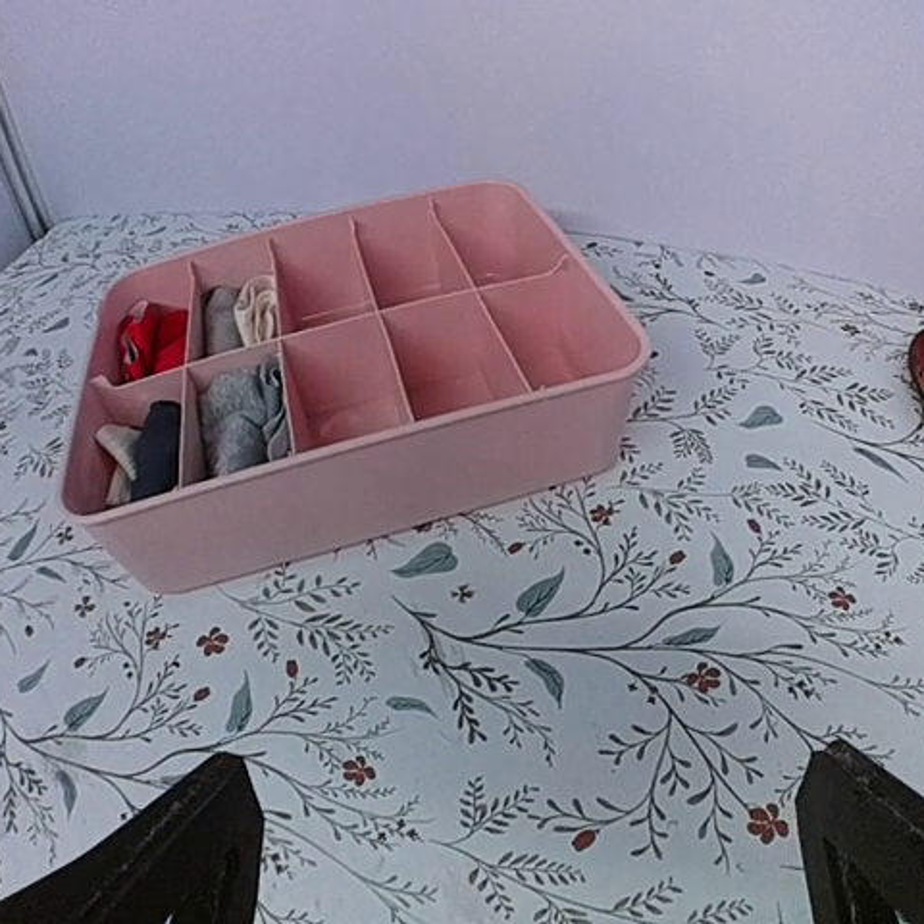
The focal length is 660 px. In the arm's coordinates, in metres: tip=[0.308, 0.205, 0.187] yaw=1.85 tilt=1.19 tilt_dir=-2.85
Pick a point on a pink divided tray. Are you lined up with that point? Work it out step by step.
Pink divided tray: at (384, 489)
Spot straight below the gripper: (542, 890)
Error right in the image ≈ -0.070 m
Error up in the image ≈ 0.175 m
Image right, in the arm's axes = (cos(yaw), sin(yaw)) = (cos(1.85), sin(1.85)) = (-0.276, 0.961)
Image up, in the arm's axes = (-sin(yaw), cos(yaw)) = (-0.961, -0.276)
Move = error right * image right + error up * image up = -0.070 * (-0.276, 0.961) + 0.175 * (-0.961, -0.276) = (-0.149, -0.116) m
New position = tip + move = (0.308, 0.205) + (-0.149, -0.116) = (0.159, 0.089) m
Distance to move = sqrt((-0.149)^2 + (-0.116)^2) = 0.189 m
Lined up (within 0.02 m)? 0.189 >= 0.02, so no
